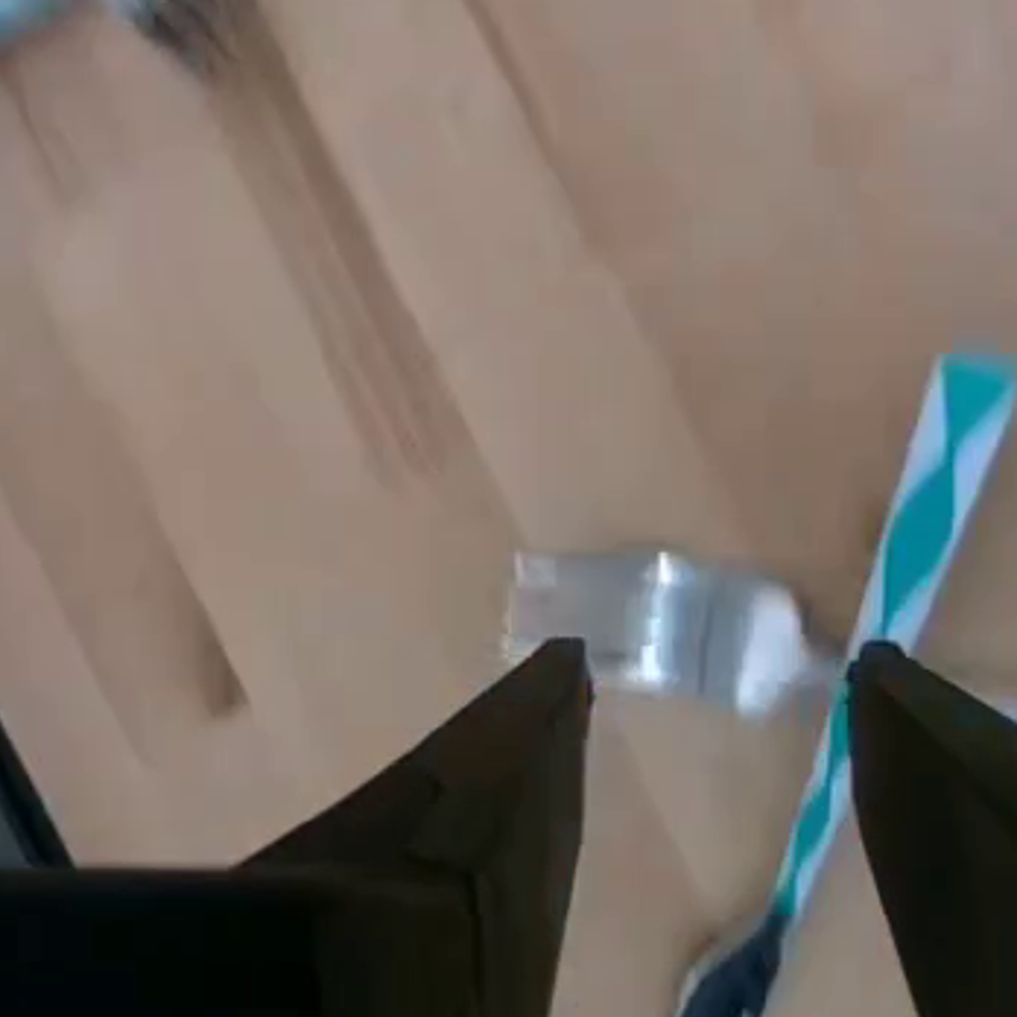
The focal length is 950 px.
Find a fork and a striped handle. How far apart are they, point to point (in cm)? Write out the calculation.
Fork: pixel (670, 629), depth ≈ 19.8 cm
Striped handle: pixel (895, 577), depth ≈ 16.9 cm
Gap across the image ≈ 4.1 cm
Depth gap = 19.8 − 16.9 = 2.9 cm
Straight-line distance = √(gap across the image² + depth gap²) = √(4.1² + 2.9²) = 5.0 cm
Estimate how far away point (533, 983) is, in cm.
7.6
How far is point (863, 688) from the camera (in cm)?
9.9
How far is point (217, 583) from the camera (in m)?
0.242
